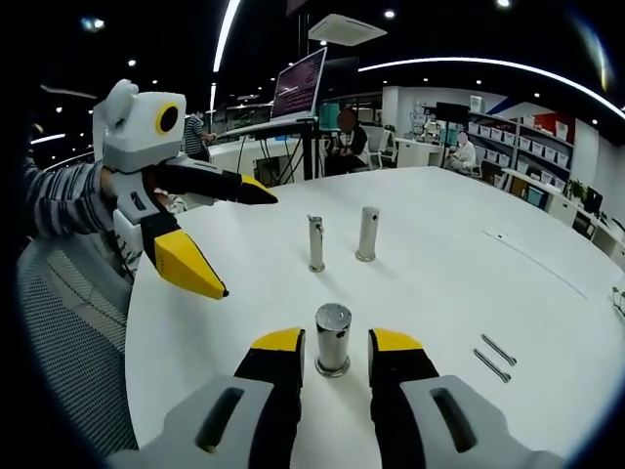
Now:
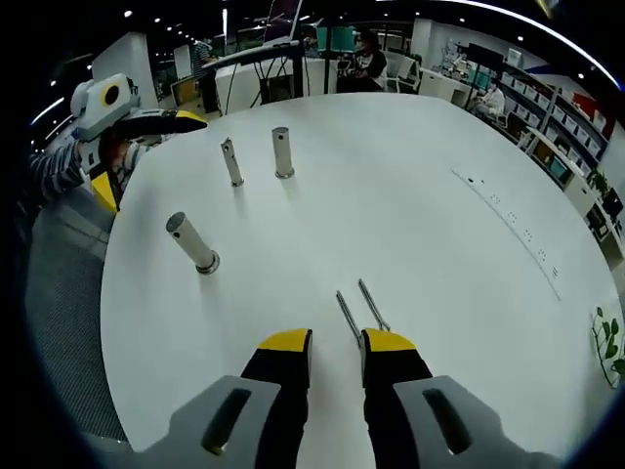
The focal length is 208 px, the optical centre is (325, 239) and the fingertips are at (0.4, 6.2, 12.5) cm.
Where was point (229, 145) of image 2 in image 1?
[320, 223]
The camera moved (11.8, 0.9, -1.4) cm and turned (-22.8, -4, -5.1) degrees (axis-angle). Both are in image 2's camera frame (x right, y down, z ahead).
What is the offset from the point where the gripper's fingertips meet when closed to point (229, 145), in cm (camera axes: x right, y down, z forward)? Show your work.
In image 1: (320, 223)
Lens distortion: too large to triangulate
Depth ≈ 19.7 cm
Right of the camera ≈ -10.7 cm
Down from the camera ≈ -10.5 cm
From the fingertips = (right, down, depth) - fingertips = (-10.7, -10.5, 19.7) - (0.4, 6.2, 12.5) = (-11.1, -16.7, 7.2) cm
Is that point where the fingertips would close? no
